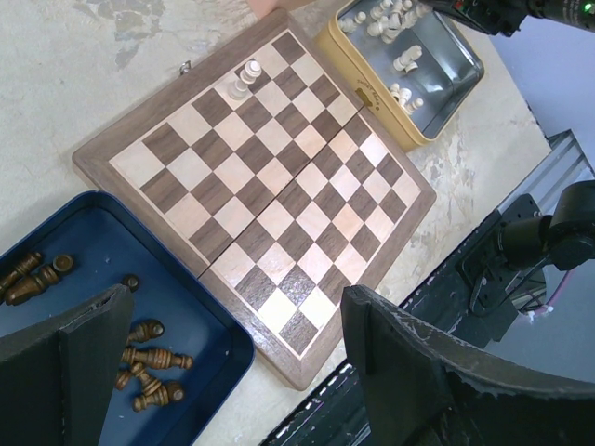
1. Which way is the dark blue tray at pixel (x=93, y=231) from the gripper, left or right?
Left
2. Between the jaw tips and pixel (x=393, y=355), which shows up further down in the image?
Pixel (x=393, y=355)
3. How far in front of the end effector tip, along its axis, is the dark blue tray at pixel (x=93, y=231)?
14 cm
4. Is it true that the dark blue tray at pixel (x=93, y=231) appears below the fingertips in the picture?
No
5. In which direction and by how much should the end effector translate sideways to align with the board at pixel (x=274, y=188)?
Right by 2 cm
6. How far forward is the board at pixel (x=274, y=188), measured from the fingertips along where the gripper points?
21 cm
